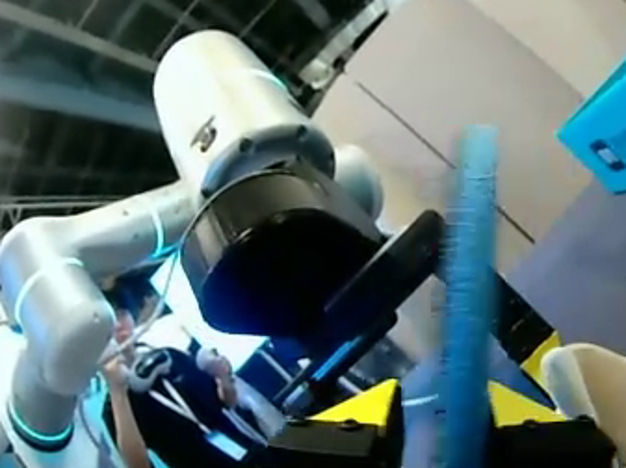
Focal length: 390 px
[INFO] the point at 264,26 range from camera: 4788 mm
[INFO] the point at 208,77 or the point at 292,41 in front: The point at 208,77
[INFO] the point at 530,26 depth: 1409 mm
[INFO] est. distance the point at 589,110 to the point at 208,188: 432 mm
